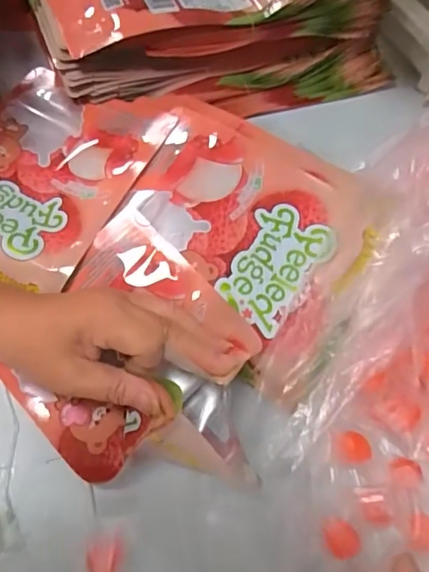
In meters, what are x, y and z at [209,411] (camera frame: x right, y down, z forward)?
(-0.005, 0.085, 0.366)

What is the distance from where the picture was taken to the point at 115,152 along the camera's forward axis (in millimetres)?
410

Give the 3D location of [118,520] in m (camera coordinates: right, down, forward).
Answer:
(-0.059, 0.142, 0.324)

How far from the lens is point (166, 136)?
0.407 m

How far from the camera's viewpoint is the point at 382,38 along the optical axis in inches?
19.64

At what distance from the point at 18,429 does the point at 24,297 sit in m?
0.089

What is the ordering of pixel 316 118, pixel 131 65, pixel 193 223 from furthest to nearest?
pixel 316 118 → pixel 131 65 → pixel 193 223

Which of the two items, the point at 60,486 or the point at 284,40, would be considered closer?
the point at 60,486

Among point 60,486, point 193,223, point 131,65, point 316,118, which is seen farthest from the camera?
point 316,118

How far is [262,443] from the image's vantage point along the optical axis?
336 millimetres

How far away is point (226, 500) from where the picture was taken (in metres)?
0.350

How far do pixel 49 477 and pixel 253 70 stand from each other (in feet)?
1.236

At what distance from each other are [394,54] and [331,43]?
7.3 centimetres

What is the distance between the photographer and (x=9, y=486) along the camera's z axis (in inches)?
12.73

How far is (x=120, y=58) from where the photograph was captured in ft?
1.358

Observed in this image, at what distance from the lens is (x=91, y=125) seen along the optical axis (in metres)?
0.426

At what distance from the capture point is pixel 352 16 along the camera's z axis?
458 mm

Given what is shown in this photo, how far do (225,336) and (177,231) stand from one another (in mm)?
83

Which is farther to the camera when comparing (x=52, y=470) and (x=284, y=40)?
(x=284, y=40)

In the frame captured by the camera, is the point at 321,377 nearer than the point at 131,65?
Yes

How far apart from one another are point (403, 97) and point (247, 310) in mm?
312

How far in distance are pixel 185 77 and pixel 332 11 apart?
13.5cm

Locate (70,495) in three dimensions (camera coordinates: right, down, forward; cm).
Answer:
(-9.1, 13.0, 32.6)
